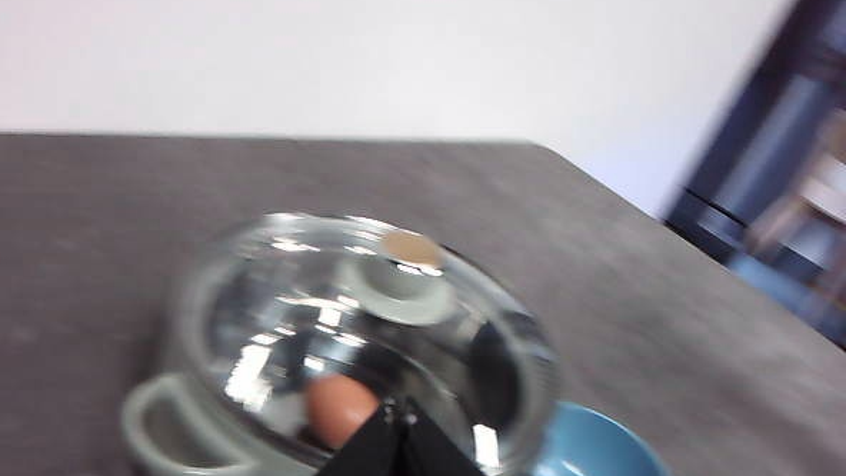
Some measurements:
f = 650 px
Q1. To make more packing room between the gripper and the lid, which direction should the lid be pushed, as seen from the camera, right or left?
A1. left

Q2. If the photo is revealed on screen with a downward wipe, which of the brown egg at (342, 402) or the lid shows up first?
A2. the lid

